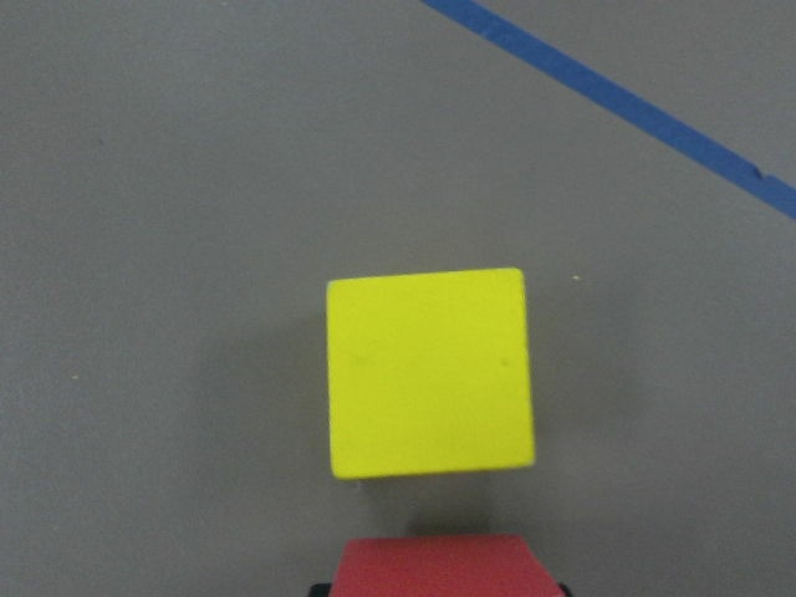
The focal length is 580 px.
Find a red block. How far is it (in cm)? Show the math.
Location: (457, 565)
Endpoints: (340, 565), (540, 565)
Apparent span = 540 − 340 = 200 px
True span ≈ 5.4 cm
Depth = focal length × true span / apparent span = 580 × 5.4 / 200 = 15.7 cm
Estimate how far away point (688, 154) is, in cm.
22.5
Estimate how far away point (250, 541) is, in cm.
20.5
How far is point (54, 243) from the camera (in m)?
0.22
